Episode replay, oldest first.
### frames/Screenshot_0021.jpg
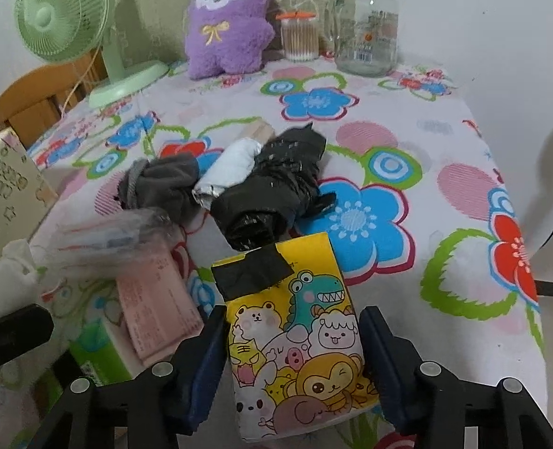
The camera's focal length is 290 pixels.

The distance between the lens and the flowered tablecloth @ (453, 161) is 8.0 inches.
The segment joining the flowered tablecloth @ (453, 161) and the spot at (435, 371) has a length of 7.7 inches.
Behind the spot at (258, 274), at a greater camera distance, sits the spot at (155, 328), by 1.0 inches.
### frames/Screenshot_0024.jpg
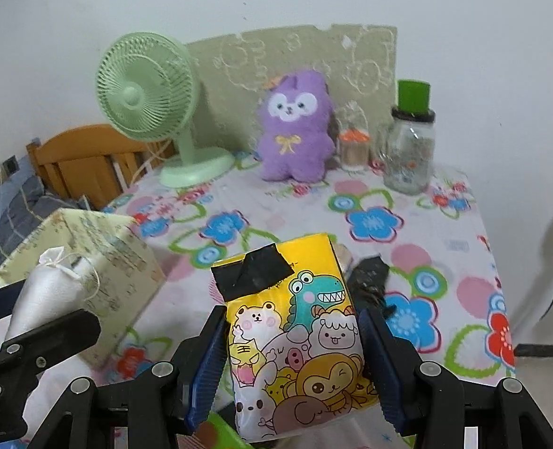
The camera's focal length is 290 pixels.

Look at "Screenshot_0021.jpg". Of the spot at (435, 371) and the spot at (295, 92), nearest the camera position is the spot at (435, 371).
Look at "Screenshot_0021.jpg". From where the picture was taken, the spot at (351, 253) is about 6.2 inches away.
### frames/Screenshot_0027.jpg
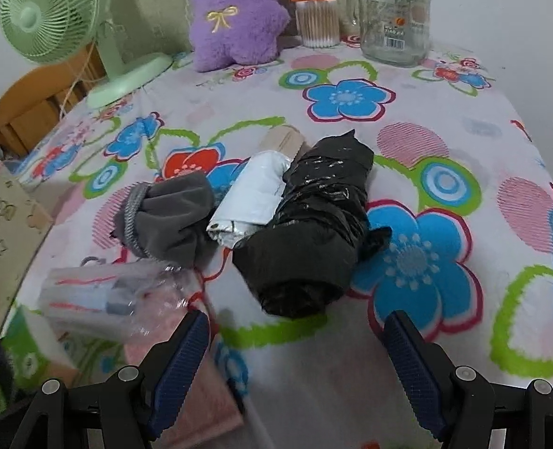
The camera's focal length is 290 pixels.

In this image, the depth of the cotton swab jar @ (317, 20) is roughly 12.3 inches.
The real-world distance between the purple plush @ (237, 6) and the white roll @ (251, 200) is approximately 11.6 inches.
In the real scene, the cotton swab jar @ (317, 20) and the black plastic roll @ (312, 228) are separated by 13.5 inches, point to point.
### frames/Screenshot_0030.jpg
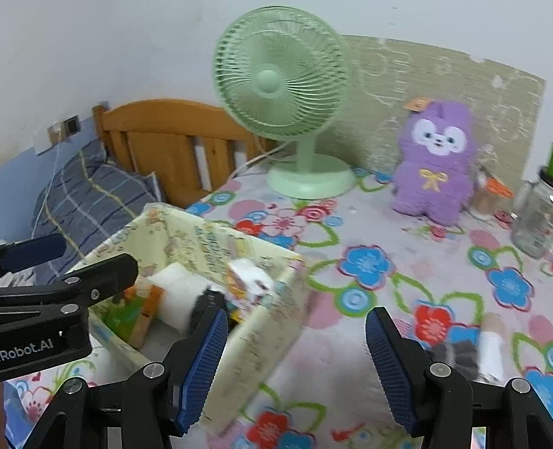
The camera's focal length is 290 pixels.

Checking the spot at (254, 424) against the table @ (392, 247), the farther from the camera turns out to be the table @ (392, 247).
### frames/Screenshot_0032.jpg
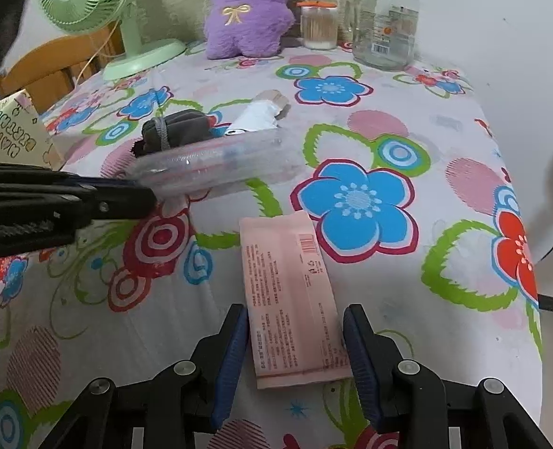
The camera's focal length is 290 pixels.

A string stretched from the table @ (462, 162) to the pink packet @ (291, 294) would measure 6.9 inches.
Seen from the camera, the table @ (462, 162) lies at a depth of 7.6 inches.
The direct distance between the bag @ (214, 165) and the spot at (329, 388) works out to 5.5 inches.
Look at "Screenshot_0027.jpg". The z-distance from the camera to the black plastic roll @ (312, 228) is 4.2 inches.
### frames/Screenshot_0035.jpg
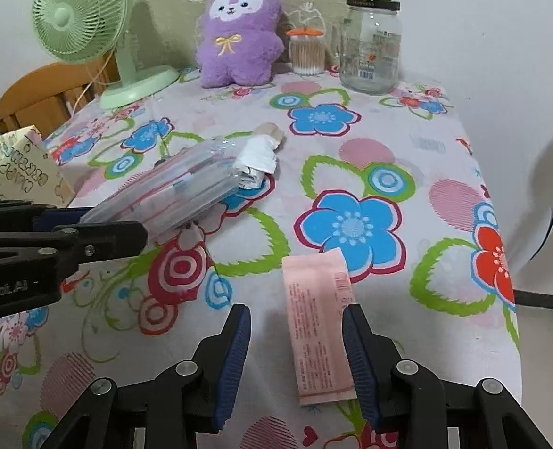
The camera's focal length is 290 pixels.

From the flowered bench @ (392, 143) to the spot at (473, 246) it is 5.5 inches.
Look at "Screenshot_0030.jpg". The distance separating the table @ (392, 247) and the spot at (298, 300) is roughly 8.0 inches.
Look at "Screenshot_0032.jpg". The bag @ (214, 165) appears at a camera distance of 6.9 inches.
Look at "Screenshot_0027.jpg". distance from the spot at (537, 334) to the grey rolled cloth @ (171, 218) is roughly 7.4 inches
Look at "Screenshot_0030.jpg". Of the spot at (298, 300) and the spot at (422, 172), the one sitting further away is the spot at (422, 172).
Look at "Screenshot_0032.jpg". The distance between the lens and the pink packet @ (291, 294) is 5.0 inches.
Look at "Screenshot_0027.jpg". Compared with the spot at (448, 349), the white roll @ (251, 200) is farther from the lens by 1.9 inches.
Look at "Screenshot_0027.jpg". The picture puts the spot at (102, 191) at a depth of 8.7 inches.
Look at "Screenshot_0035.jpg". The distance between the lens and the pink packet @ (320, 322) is 6.0 inches.
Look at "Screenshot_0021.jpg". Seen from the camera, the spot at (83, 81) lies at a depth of 22.3 inches.
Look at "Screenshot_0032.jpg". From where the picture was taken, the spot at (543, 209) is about 18.9 inches away.
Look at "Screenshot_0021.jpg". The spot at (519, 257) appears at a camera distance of 5.4 inches.
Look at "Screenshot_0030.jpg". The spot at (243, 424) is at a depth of 8.1 inches.
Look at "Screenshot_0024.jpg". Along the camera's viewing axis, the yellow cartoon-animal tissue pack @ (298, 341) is 3.8 inches out.
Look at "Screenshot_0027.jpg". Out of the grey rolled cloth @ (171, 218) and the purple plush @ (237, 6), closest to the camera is the grey rolled cloth.
